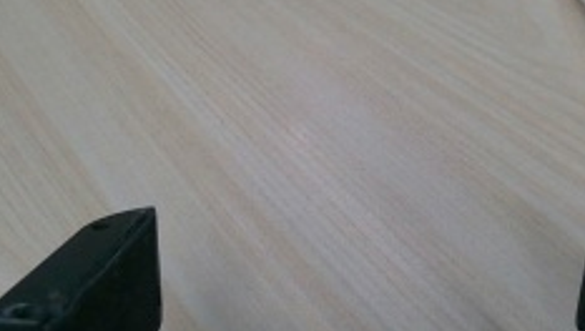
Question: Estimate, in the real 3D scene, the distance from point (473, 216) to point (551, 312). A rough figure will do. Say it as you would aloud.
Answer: three centimetres

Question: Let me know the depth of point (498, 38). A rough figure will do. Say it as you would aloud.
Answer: seventeen centimetres

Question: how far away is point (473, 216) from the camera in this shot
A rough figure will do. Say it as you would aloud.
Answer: thirteen centimetres

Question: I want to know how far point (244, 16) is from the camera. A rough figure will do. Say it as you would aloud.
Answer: eighteen centimetres

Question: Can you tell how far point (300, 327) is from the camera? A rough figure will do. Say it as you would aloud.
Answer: twelve centimetres

